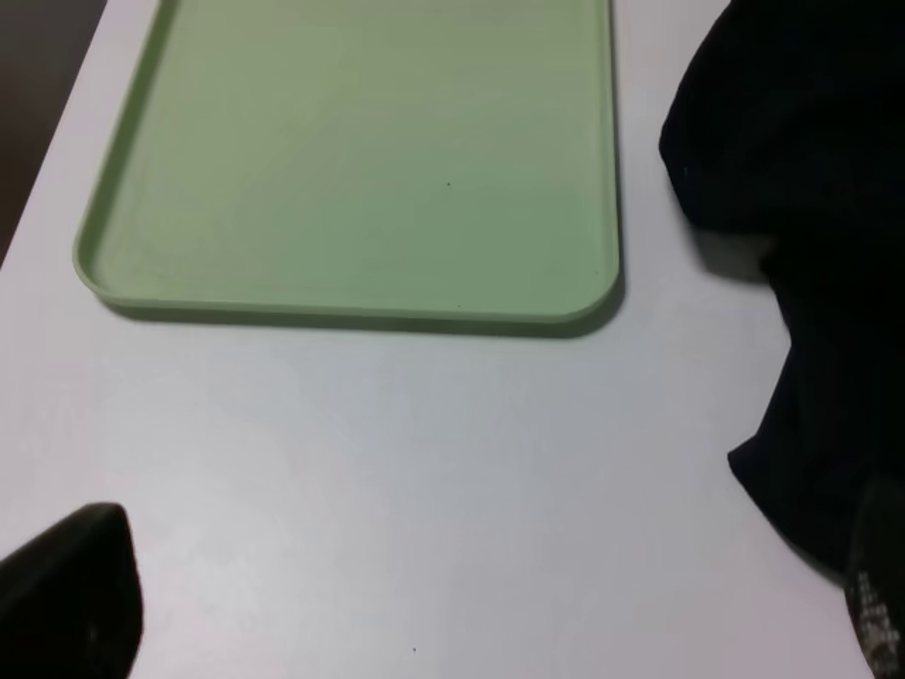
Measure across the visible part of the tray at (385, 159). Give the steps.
True span ~ 26.7 cm
Opposite edges: (106, 161), (614, 161)
Apparent span = 614 - 106 = 508 px
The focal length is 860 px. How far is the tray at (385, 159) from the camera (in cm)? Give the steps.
Distance from the camera = focal length * true span / apparent span = 860 * 26.7 / 508 = 45.2 cm
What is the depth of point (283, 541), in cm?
36.0
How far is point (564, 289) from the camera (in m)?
0.42
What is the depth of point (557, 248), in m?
0.43
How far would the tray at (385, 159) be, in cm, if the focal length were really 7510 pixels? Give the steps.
Distance from the camera = focal length * true span / apparent span = 7510 * 26.7 / 508 = 394.7 cm
